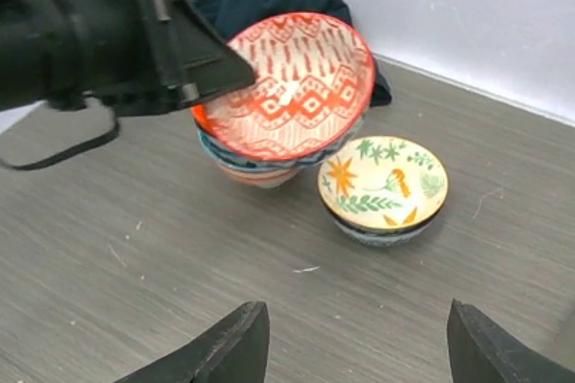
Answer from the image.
<question>would 0.59 meters of forward travel leave the gripper short of the red patterned bowl @ (313, 64)
True or false?</question>
<answer>false</answer>
<question>Side offset from my fingertips to the yellow patterned bowl @ (382, 185)? Tell me briefly.</question>
<answer>My estimate is 0.021 meters to the right.</answer>
<question>Tell me whether the red patterned bowl @ (313, 64) is left or right of the end effector. Tell me briefly.</question>
<answer>Looks like left.</answer>
